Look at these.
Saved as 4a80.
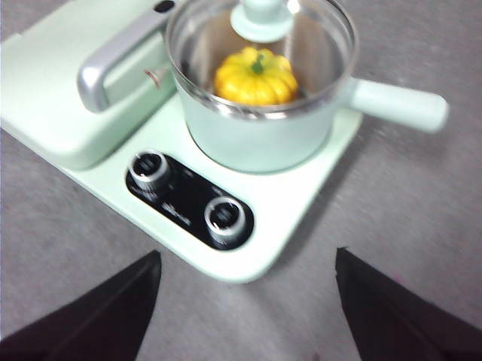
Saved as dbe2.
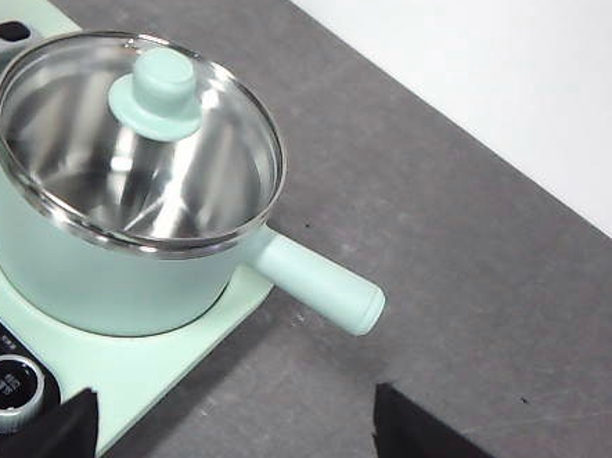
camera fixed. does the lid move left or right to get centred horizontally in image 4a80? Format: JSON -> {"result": "left"}
